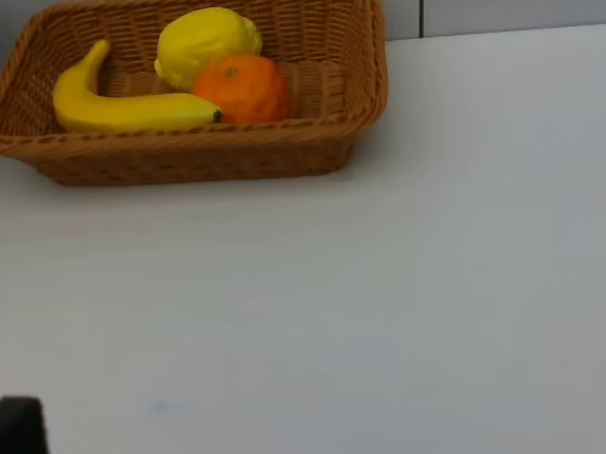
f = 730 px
At what distance from the camera does the orange-tan basket at pixel [199, 155] appear? Answer in centimeters. Number only.

53.2

Quick one: depth of pixel [405, 158]? Answer in centimeters. Number only.

56.7

Could you estimate how far the banana at pixel [126, 111] is from the camera? Answer in centimeters. Number only.

54.5

What's the spatial distance between the orange-tan basket at pixel [199, 155] and the banana at pixel [126, 111]? Answer in centimeters. Number only.

6.6

